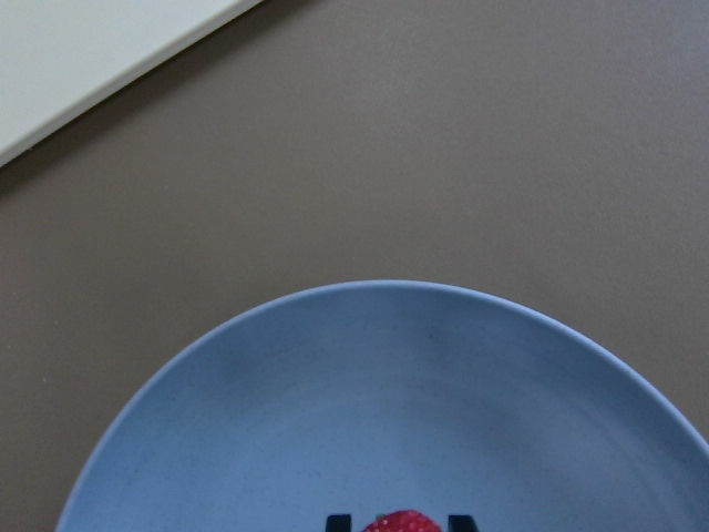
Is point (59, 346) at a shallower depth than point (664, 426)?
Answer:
no
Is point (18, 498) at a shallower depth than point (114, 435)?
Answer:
no
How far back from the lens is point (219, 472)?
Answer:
Looking through the camera, point (219, 472) is about 18.5 centimeters away.
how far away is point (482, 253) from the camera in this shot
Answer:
Point (482, 253) appears at a camera distance of 19.7 centimeters.
